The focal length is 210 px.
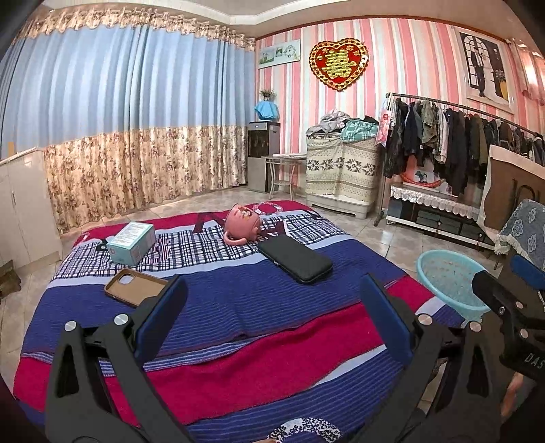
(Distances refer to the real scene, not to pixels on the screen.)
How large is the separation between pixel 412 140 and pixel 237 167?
7.821 feet

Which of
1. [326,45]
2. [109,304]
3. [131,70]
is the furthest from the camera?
[326,45]

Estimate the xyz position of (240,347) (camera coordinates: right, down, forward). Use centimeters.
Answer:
(-3.8, 15.9, 21.9)

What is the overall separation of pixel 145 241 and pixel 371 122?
7.710ft

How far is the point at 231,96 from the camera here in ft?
8.682

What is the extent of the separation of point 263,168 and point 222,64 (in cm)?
168.5

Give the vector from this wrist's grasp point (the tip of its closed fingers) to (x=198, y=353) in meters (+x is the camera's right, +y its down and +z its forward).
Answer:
(-0.089, 0.130, 0.073)

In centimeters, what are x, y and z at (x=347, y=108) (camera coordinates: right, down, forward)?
(92.8, -133.0, 223.5)

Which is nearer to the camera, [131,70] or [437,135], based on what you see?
[437,135]

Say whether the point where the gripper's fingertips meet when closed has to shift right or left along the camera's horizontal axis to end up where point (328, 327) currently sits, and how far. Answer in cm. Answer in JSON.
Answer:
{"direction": "right", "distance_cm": 7.7}

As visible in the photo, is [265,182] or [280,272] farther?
[265,182]

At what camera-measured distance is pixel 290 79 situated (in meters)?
2.566

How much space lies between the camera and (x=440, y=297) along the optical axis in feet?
0.916

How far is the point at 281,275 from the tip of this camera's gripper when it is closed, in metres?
0.246

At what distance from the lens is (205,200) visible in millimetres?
2591

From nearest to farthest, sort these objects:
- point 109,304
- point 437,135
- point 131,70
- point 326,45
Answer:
1. point 109,304
2. point 437,135
3. point 131,70
4. point 326,45

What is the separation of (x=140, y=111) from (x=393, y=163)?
8.677ft

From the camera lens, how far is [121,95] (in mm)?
1537

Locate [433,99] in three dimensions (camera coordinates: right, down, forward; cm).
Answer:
(159.2, -116.0, 137.4)

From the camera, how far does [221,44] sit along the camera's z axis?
2.206 m

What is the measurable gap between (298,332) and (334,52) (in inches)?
119.04

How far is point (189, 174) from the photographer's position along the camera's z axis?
101.45 inches

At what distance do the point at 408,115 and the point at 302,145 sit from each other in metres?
1.550

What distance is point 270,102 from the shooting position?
2.727 m

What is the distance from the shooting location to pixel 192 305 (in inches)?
11.22

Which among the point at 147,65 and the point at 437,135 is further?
the point at 147,65

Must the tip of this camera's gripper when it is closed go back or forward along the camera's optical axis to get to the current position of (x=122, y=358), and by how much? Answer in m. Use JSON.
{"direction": "back", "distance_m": 0.088}
